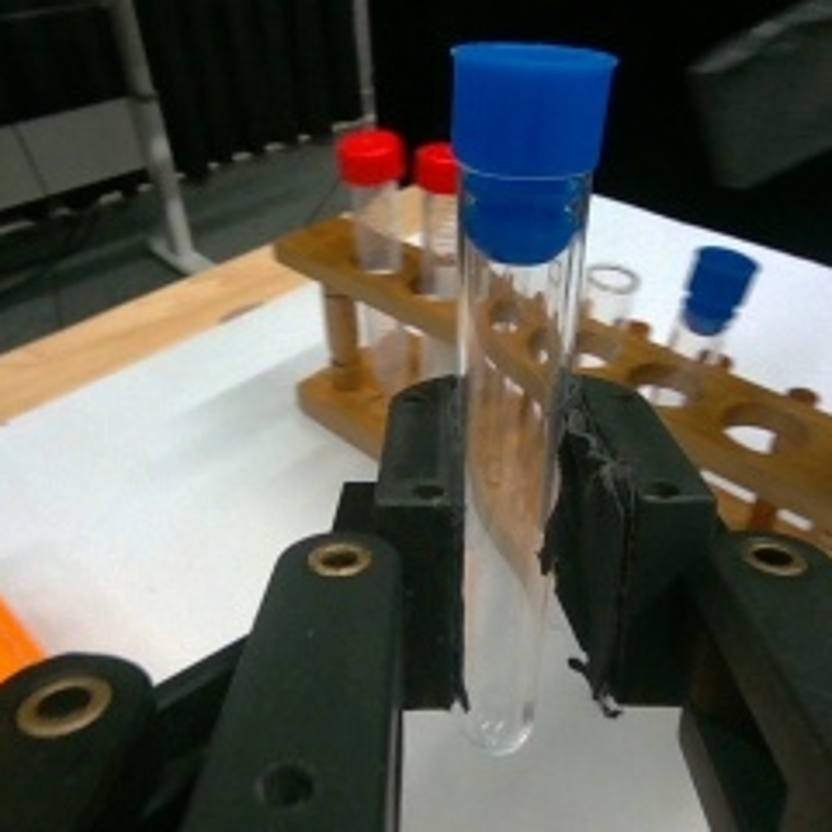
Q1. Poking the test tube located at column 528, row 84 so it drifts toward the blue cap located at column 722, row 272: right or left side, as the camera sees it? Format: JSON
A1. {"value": "left"}

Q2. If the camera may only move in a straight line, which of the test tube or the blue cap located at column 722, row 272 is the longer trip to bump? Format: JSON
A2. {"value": "the blue cap"}

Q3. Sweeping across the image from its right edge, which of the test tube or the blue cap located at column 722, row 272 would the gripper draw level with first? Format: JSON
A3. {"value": "the blue cap"}

